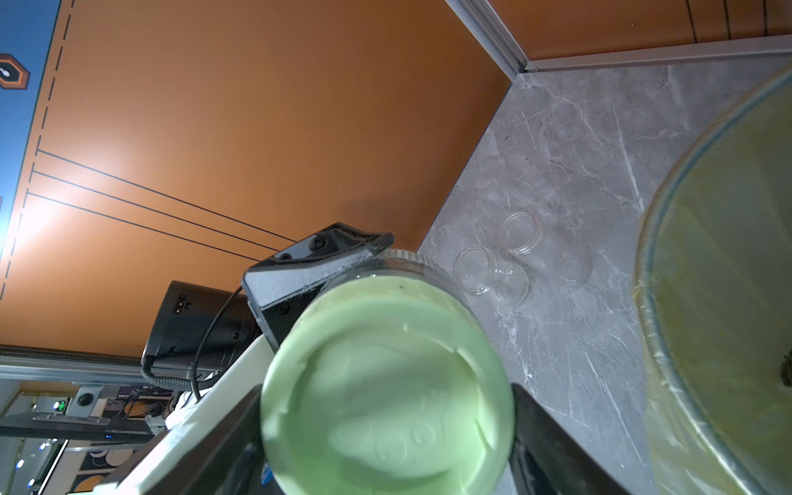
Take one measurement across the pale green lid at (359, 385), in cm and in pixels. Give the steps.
Actual span: about 7.2 cm
Edge pixels: (263, 385), (509, 385)
Apparent span = 509 - 263 = 246 px
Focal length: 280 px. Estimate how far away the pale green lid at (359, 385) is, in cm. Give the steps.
Distance from the camera = focal length * actual span / apparent span = 280 * 7.2 / 246 = 8.2 cm
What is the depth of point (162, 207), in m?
0.542
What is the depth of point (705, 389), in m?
0.150
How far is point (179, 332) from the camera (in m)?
0.188
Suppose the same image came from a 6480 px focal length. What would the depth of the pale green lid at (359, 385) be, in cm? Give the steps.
Distance from the camera = focal length * actual span / apparent span = 6480 * 7.2 / 246 = 189.7 cm
